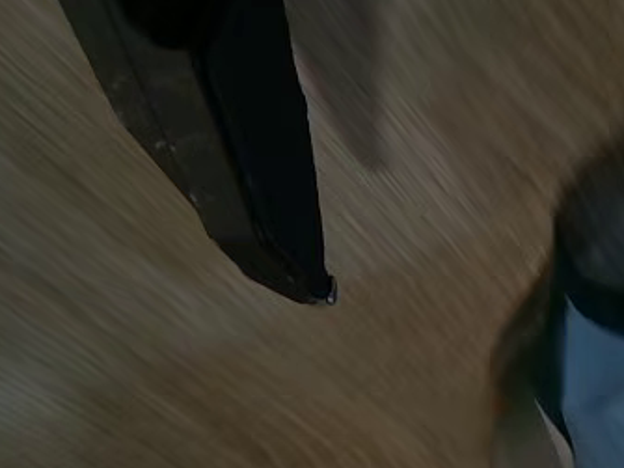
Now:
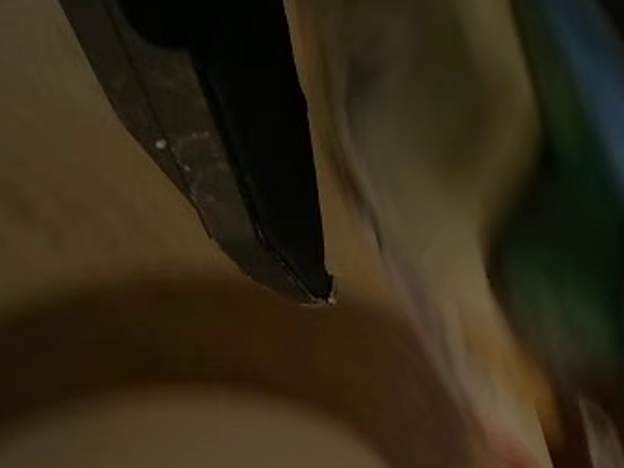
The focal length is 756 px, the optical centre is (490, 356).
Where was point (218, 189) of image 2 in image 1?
on the gripper
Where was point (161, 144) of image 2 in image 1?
on the gripper
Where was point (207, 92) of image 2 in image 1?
on the gripper
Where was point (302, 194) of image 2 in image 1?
on the gripper
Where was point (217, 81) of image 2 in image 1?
on the gripper
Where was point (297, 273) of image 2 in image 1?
on the gripper
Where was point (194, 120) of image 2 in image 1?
on the gripper
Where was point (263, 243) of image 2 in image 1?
on the gripper
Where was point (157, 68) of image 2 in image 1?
on the gripper
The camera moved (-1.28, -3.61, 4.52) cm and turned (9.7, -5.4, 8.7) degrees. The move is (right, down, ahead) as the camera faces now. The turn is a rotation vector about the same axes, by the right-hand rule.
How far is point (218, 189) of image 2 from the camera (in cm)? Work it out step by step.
Same point in image 1: it moves with the camera, so can't triangulate
Depth by eye ≈ 7.0 cm
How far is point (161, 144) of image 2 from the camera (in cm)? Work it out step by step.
Same point in image 1: it moves with the camera, so can't triangulate
Depth by eye ≈ 6.7 cm
